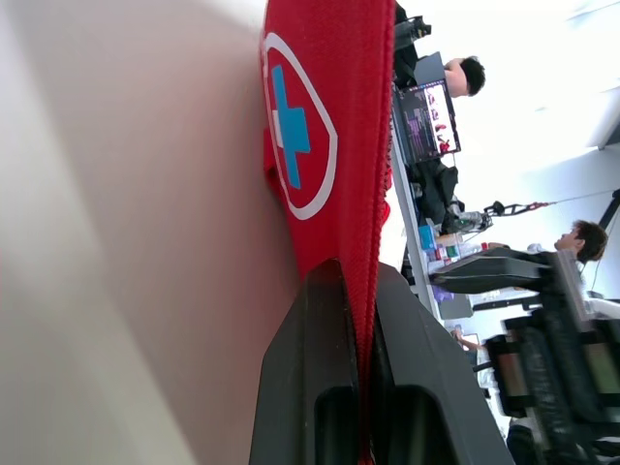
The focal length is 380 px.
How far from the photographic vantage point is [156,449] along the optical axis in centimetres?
10.3

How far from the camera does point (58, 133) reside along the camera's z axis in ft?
0.322

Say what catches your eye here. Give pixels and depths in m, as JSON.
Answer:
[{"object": "white shield", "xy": [301, 127], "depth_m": 0.116}]

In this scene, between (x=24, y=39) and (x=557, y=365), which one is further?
(x=557, y=365)

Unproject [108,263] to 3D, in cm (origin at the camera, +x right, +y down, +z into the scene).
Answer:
(-5.5, 0.8, 10.2)

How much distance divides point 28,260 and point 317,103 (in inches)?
3.08

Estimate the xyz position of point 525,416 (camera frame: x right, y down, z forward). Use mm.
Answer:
(92, 78, 163)

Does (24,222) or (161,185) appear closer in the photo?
(24,222)

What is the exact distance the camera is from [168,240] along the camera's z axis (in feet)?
0.404

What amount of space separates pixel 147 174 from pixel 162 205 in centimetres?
1.1

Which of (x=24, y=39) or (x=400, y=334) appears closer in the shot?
(x=400, y=334)

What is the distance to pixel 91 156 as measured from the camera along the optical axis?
0.105 m

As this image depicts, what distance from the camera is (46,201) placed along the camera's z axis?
0.090 meters

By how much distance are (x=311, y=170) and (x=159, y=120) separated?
0.060 meters

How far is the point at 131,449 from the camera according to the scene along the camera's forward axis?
9.7 cm

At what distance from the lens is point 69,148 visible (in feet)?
0.326

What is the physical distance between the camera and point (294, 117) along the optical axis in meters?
0.121

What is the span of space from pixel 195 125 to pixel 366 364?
0.403 feet
